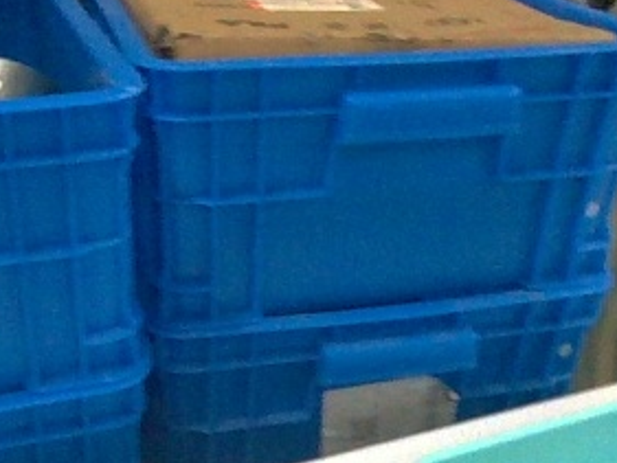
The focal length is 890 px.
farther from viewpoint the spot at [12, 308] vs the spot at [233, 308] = The spot at [233, 308]
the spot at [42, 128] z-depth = 39.6 cm
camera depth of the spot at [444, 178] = 53.4 cm
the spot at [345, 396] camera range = 58.1 cm
